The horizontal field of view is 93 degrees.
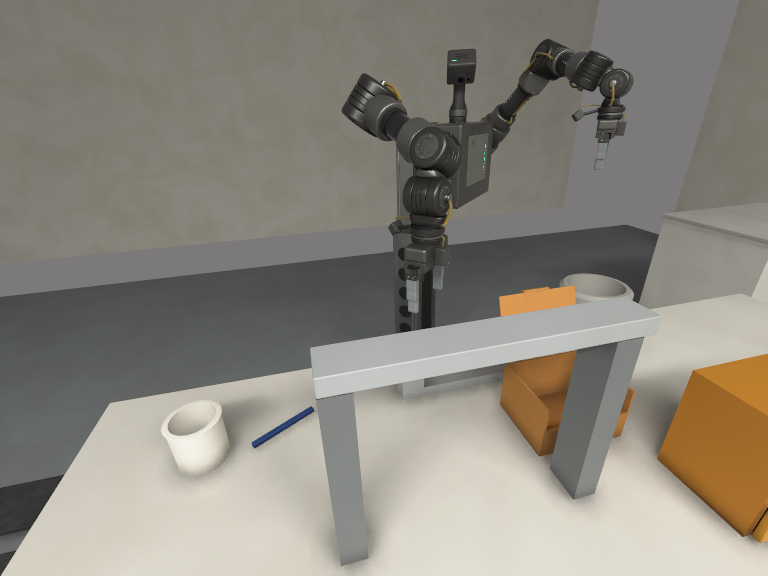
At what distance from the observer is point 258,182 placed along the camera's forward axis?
4307 millimetres

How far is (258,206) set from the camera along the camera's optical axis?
441.7 centimetres

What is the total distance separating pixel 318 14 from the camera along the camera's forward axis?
3.79 m

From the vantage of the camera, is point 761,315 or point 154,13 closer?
point 761,315

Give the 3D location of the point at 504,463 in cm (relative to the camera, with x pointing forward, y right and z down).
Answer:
(65.9, 22.0, 32.0)

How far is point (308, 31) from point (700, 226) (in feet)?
12.95

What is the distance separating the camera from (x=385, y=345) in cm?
42.1

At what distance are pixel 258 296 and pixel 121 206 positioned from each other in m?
2.38

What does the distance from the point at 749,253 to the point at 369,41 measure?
12.915ft

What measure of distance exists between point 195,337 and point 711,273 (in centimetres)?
300.5

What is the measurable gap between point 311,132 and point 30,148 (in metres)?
2.83

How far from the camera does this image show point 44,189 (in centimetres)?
384.1

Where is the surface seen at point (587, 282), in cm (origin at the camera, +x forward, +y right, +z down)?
(224.6, 126.5, -3.4)

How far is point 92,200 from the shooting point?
156.85 inches

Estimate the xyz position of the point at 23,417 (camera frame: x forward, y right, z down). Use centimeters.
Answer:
(184.7, -184.3, 66.2)

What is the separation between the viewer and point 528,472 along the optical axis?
0.64 metres

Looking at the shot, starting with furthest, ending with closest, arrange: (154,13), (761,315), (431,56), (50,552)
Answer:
(431,56) > (154,13) > (761,315) > (50,552)

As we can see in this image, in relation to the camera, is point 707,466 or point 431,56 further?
point 431,56

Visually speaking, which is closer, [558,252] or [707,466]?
[707,466]

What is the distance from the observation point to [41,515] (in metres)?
0.60

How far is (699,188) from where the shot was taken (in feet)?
10.64

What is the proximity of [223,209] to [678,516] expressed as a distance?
465.0 cm

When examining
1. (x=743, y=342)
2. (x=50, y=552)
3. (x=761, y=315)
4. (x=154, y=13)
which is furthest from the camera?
(x=154, y=13)
